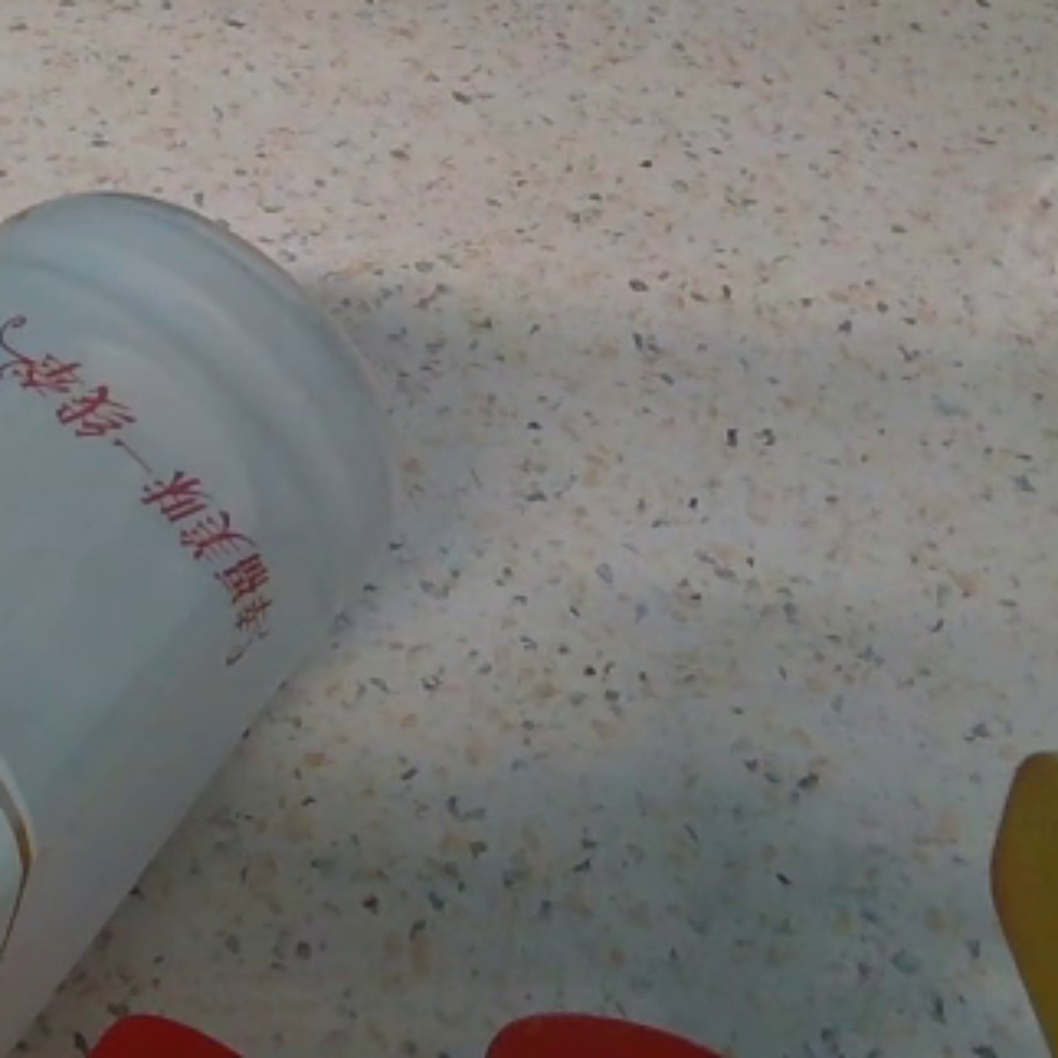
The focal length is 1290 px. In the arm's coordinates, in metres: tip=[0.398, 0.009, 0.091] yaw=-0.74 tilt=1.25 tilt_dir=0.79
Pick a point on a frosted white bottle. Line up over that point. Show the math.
Frosted white bottle: at (40, 601)
Going straight down, the gripper lands: below the image
Error right in the image ≈ -0.030 m
Error up in the image ≈ 0.035 m
Image right, in the arm's axes = (cos(yaw), sin(yaw)) = (cos(-0.74), sin(-0.74)) = (0.738, -0.674)
Image up, in the arm's axes = (-sin(yaw), cos(yaw)) = (0.674, 0.738)
Move = error right × image right + error up × image up = -0.030 × (0.738, -0.674) + 0.035 × (0.674, 0.738) = (0.001, 0.046) m
New position = tip + move = (0.398, 0.009) + (0.001, 0.046) = (0.399, 0.055) m
Length of the move = √(0.001² + 0.046²) = 0.046 m
Lined up before moving (within 0.02 m)? 0.046 ≥ 0.02, so no
